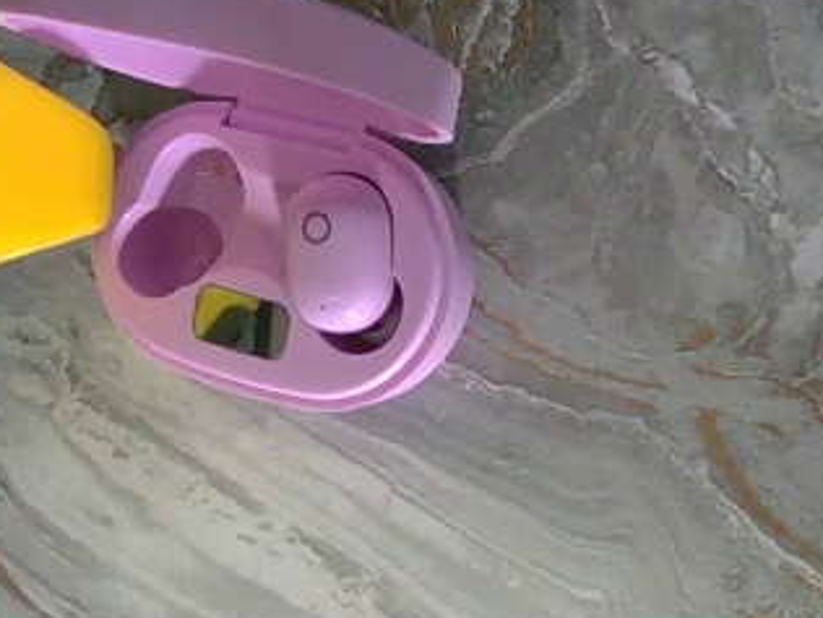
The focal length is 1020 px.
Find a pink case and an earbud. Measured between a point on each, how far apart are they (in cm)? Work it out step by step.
Pink case: at (303, 82), depth ~ 11.4 cm
Earbud: at (337, 225), depth ~ 13.7 cm
Difference across the image ~ 1.2 cm
Depth difference = 13.7 - 11.4 = 2.3 cm
Total distance = sqrt(difference across the image**2 + depth difference**2) = sqrt(1.2**2 + 2.3**2) = 2.6 cm
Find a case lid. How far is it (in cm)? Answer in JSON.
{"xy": [246, 43], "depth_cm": 11.0}
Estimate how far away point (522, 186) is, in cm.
15.4
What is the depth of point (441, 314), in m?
0.141
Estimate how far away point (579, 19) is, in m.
0.150
